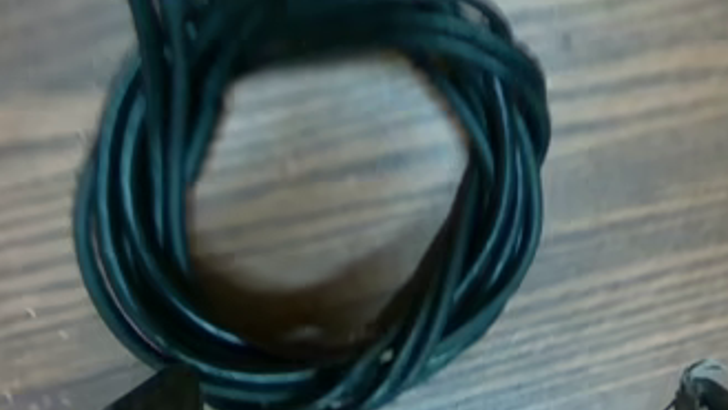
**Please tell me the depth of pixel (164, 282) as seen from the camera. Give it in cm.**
About 17.5 centimeters.

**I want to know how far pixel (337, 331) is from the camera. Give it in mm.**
About 194 millimeters.

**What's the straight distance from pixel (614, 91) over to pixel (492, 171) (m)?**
About 0.044 meters.

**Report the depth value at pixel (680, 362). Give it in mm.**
About 199 millimeters.

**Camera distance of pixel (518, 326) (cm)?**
About 19.6 centimeters.

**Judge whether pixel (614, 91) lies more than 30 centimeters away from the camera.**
No.

